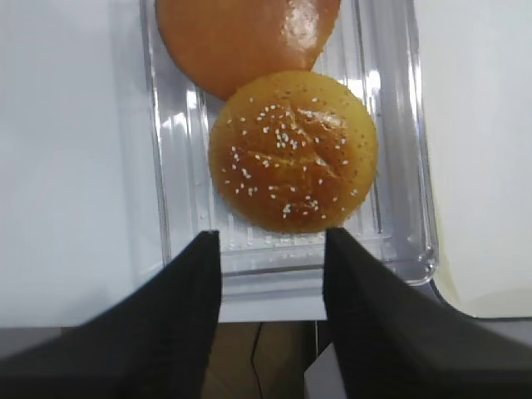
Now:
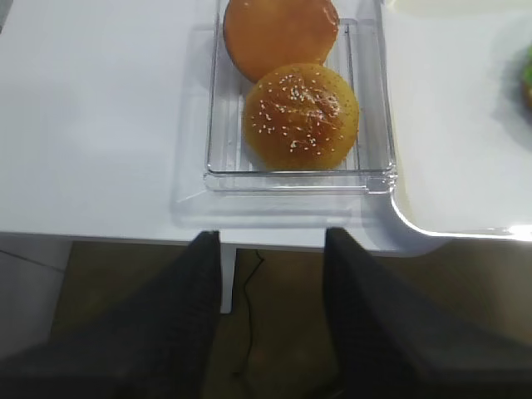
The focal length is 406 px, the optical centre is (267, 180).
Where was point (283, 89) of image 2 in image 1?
[264, 130]
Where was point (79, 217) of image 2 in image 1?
[19, 304]
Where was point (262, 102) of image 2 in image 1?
[234, 150]
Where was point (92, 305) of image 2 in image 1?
hidden
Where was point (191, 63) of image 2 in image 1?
[122, 55]
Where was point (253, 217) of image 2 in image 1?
[242, 287]
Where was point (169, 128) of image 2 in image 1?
[111, 166]
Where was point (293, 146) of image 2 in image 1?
[286, 211]
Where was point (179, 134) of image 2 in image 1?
[126, 174]
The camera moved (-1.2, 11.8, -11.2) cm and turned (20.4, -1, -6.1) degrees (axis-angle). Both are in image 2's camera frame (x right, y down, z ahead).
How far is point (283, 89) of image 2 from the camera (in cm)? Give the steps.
In image 1: (264, 130)
Lens distortion: small
With the camera's turn undone = (264, 130) rotated by (-20.4, 1, 6.1) degrees = (269, 277)
Shift in y = 277 - 89 = 188 px
Pixels from centre = 277 - 180 = 97 px
Depth = (focal length · move down - pixels from centre · move ahead) / shift = (406 · 11.8 - 97 · (-11.2)) / 188 = (4790.8 - (-1086.4)) / 188 = 5877.2 / 188 = 31.3 cm
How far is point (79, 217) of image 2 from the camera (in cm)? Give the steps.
In image 1: (19, 304)
Lens distortion: small
With the camera's turn undone = (19, 304) rotated by (-20.4, 1, 6.1) degrees = (-38, 452)
Shift in y = 452 - 217 = 235 px
Pixels from centre = 452 - 180 = 272 px
Depth = (focal length · move down - pixels from centre · move ahead) / shift = (406 · 11.8 - 272 · (-11.2)) / 235 = (4790.8 - (-3046.4)) / 235 = 7837.2 / 235 = 33.3 cm
